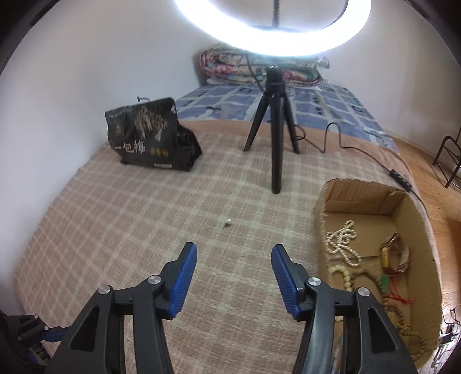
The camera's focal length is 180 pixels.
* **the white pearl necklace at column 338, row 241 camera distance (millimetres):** 198
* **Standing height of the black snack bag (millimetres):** 138
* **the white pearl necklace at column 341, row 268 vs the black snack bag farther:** black snack bag
